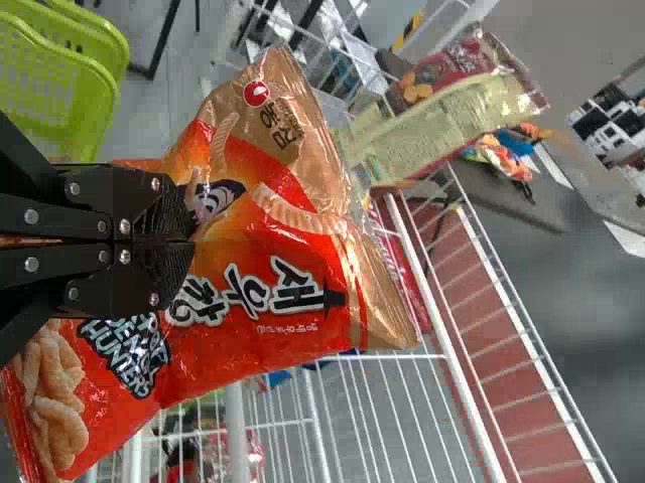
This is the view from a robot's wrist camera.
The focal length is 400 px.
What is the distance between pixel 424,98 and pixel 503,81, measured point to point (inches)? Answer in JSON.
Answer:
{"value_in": 3.2}
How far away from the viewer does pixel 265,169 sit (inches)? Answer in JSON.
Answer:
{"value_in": 7.7}
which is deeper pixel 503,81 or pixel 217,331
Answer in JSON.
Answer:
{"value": "pixel 503,81"}
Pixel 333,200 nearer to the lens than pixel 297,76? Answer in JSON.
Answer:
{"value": true}
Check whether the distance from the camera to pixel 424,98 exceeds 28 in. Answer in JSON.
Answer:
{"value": false}
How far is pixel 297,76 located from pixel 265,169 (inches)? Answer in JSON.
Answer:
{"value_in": 2.6}
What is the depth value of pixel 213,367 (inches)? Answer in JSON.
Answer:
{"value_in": 7.1}
